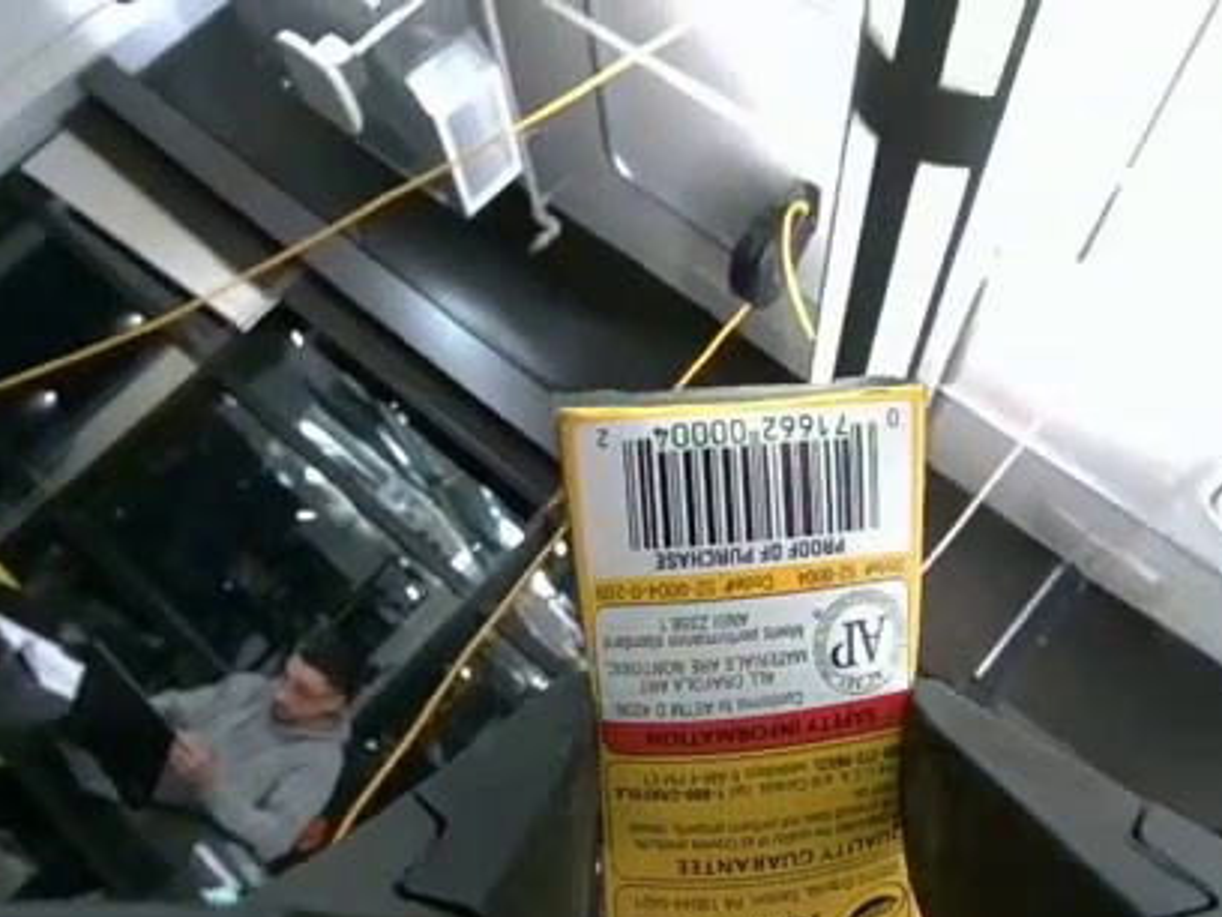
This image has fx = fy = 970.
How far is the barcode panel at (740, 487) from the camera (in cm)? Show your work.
Actual size: about 2.4 cm
Edge pixels: (626, 495), (878, 479)
Size in pixels = sqrt((878 - 626)^2 + (495 - 479)^2) = 253 px
Distance = focal length * actual size / size in pixels = 970 * 2.4 / 253 = 9.2 cm
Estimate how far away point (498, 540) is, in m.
3.548
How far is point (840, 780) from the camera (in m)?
0.096
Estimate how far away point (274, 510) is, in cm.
361.5
